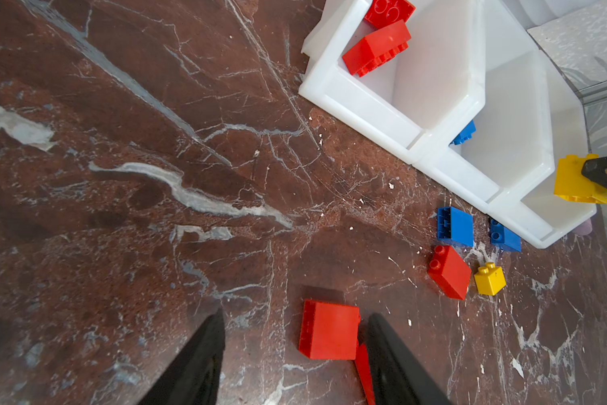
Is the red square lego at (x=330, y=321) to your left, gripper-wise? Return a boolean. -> False
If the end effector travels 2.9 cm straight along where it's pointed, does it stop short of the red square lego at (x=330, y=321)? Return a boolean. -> True
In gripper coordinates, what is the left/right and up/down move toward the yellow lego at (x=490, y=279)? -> 21.1 cm to the right, 13.5 cm down
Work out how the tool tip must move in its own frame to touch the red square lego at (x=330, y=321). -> 2.5 cm to the right, 7.8 cm down, 6.1 cm forward
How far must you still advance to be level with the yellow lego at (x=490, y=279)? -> 14.8 cm
